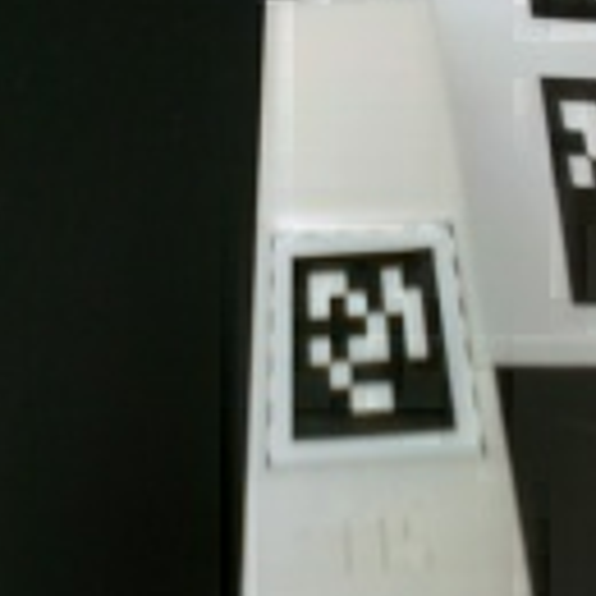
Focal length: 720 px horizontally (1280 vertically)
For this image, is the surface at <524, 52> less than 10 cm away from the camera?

Nope

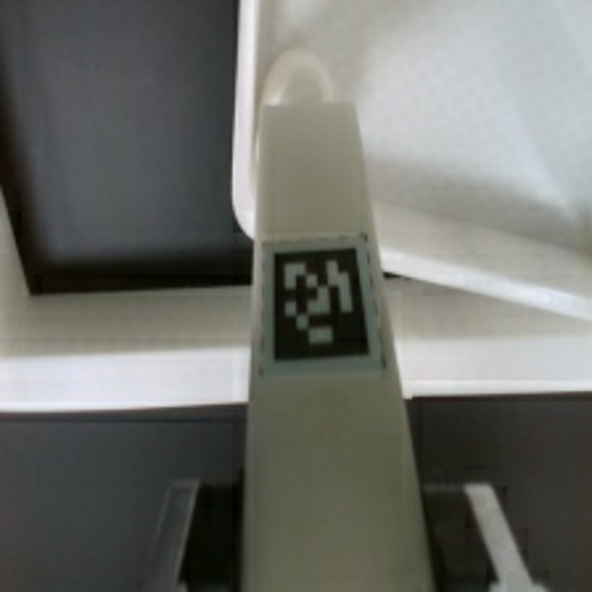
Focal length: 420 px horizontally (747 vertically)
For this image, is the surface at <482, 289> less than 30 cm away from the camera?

Yep

